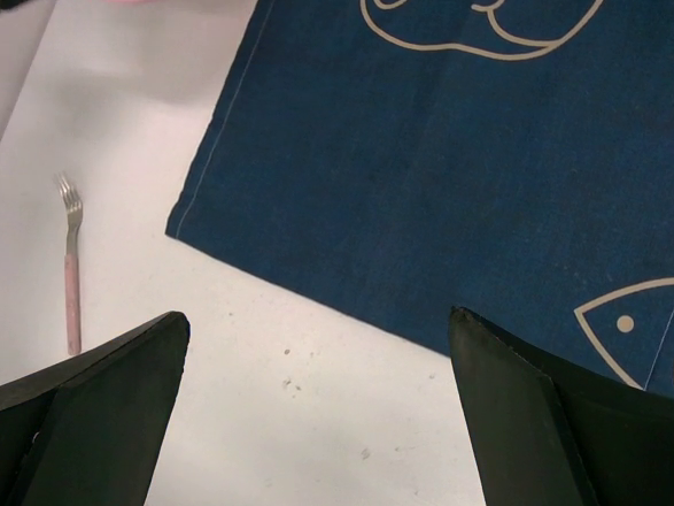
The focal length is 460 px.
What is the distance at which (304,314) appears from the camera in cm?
40.3

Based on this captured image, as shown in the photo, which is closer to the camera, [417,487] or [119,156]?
[417,487]

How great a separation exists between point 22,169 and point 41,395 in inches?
25.41

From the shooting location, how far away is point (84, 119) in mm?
564

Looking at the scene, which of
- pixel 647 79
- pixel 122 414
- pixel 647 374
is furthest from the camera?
pixel 647 79

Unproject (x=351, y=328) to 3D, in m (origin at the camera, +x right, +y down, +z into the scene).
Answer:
(0.013, 0.064, 0.385)

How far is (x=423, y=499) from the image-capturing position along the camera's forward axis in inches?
13.38

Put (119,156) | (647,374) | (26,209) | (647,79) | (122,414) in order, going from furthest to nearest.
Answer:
(26,209), (119,156), (647,79), (647,374), (122,414)

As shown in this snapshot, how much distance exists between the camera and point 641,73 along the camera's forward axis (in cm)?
33.7

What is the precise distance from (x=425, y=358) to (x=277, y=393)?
136 mm

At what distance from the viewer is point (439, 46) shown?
1.310 feet

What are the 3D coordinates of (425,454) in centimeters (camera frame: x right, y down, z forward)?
(6.8, 15.5, 34.5)

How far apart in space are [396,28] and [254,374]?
0.34 m

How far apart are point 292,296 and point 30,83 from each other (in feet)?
1.70

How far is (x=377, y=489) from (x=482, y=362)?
0.940 ft

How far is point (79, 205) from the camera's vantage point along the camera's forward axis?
53.6 centimetres

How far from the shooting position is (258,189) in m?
0.44

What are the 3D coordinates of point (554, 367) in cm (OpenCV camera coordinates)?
(4.4, 2.3, 9.2)

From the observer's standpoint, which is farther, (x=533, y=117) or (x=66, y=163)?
(x=66, y=163)

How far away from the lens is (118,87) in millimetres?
550

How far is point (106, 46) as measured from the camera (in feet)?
1.88

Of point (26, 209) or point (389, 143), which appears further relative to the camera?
point (26, 209)

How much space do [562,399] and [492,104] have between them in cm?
34.2
